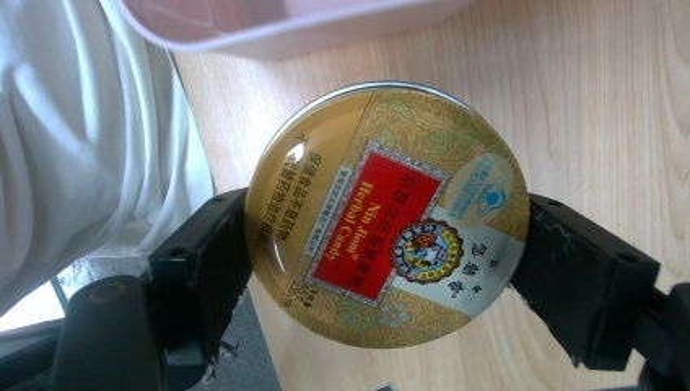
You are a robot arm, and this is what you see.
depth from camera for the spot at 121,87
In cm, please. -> 25.5
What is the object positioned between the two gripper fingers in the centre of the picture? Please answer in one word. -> Tin
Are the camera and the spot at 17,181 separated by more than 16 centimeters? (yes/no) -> yes
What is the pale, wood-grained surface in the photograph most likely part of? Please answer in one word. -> Table
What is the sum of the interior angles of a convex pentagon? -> The interior angles of a convex pentagon sum to 540 degrees.
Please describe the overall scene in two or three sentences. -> A black two-fingered gripper is positioned around a round, gold-coloured tin of herbal candy above a light wood-grained surface. Part of a pale pink container is visible at the top edge, and white fabric with folds occupies the left side. A grey floor can be seen towards the lower left.
